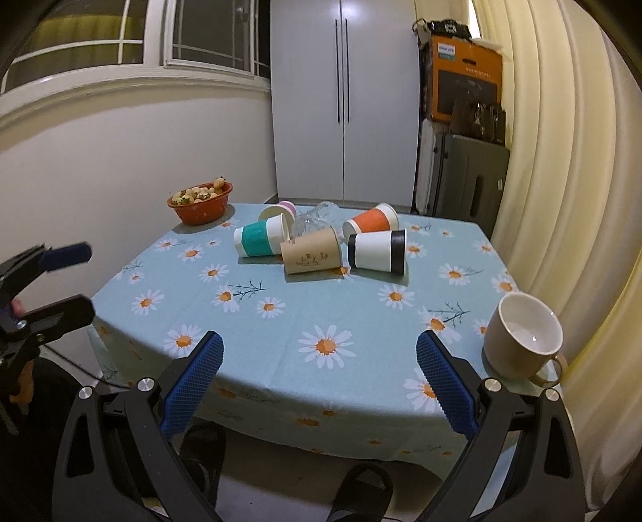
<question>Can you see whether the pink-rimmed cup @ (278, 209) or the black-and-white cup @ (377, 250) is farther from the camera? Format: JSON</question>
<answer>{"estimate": "pink-rimmed cup"}</answer>
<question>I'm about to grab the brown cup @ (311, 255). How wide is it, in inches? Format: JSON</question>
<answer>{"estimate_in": 2.4}</answer>
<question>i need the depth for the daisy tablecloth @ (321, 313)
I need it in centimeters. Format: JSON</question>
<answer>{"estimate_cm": 32.5}</answer>
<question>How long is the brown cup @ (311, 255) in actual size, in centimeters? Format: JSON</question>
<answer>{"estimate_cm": 8.8}</answer>
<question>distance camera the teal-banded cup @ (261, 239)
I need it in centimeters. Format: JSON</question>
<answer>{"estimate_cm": 40.8}</answer>
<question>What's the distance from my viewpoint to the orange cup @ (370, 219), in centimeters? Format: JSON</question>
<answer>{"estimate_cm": 43.7}</answer>
